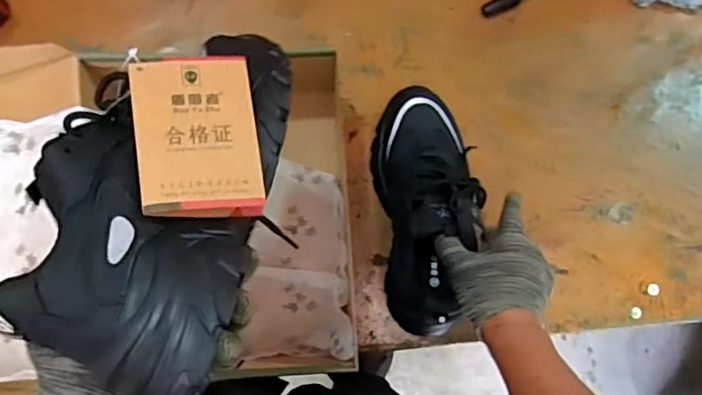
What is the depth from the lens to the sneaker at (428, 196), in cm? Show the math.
Opposite edges: (415, 85), (443, 333)
Physical size across the view ≈ 27.7 cm
Size in the image = sqrt((443 - 415)^2 + (333 - 85)^2) = 250 px
Focal length ≈ 570 px
Distance from the camera = focal length * physical size / size in the image = 570 * 27.7 / 250 = 63.2 cm
